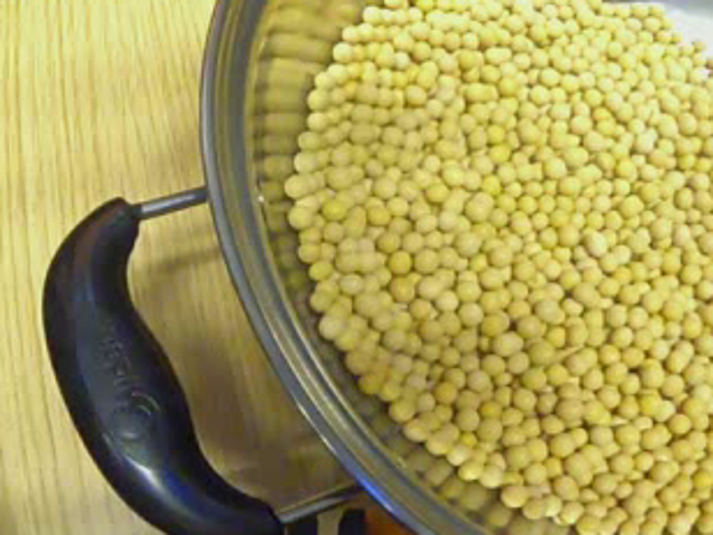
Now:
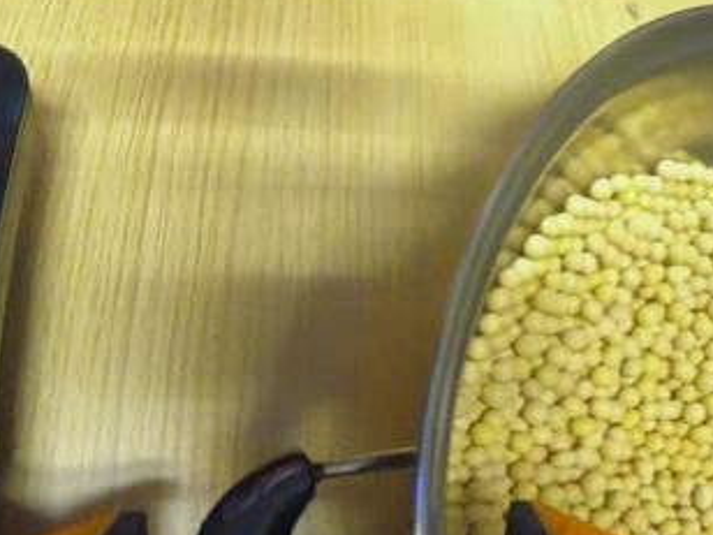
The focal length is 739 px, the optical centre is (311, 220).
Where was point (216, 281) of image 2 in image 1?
[92, 167]
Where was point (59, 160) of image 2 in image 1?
out of view
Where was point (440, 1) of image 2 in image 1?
out of view
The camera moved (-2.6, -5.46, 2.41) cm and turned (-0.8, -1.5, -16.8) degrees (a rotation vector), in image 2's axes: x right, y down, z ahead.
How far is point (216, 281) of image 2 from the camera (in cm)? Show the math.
Same point in image 1: (92, 167)
Lens distortion: too large to triangulate
Depth ≈ 18.5 cm
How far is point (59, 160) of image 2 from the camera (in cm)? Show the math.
Same point in image 1: out of view, so can't triangulate
Depth ≈ 18.7 cm
